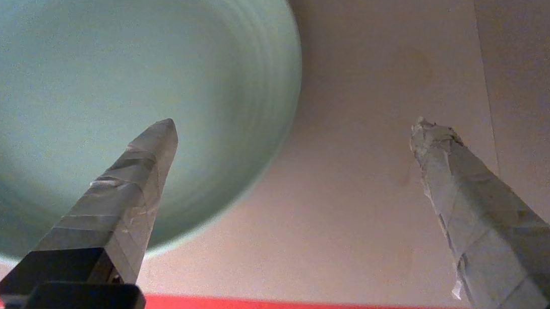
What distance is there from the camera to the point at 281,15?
184mm

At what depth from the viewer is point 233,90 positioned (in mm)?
185

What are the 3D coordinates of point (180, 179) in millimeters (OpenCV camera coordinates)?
(-50, 13, 173)

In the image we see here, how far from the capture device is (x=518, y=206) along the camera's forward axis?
8.0cm

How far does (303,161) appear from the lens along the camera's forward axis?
17.9 cm

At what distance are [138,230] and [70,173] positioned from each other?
0.360 ft

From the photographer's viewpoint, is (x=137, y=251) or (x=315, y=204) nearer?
(x=137, y=251)

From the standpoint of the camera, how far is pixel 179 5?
0.641 feet

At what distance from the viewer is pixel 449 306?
162 mm

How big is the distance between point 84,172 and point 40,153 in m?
0.027

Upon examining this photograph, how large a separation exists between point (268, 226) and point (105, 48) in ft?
0.462

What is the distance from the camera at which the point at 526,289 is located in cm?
6.6

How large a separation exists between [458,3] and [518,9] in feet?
0.109

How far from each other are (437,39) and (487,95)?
0.152 ft

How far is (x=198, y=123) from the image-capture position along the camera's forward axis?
0.181 m

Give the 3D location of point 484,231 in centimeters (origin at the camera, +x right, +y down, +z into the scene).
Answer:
(5.1, 1.9, 7.9)

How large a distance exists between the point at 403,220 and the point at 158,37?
0.174 metres

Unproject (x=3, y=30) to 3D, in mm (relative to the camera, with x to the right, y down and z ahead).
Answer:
(-161, -73, 187)

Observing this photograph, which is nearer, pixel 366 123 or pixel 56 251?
pixel 56 251

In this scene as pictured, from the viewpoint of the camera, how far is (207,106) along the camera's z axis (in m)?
0.183
